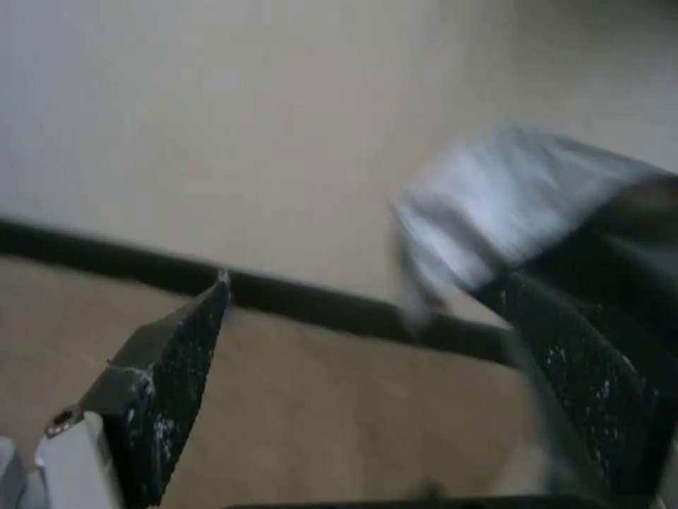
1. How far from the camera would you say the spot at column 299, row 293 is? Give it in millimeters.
535 millimeters
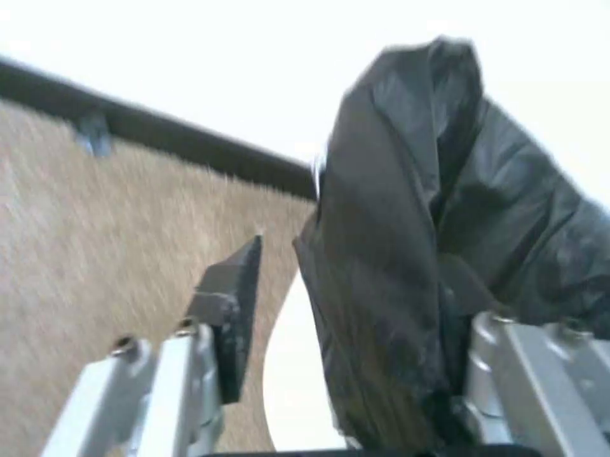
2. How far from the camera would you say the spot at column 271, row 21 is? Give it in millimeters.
343 millimeters
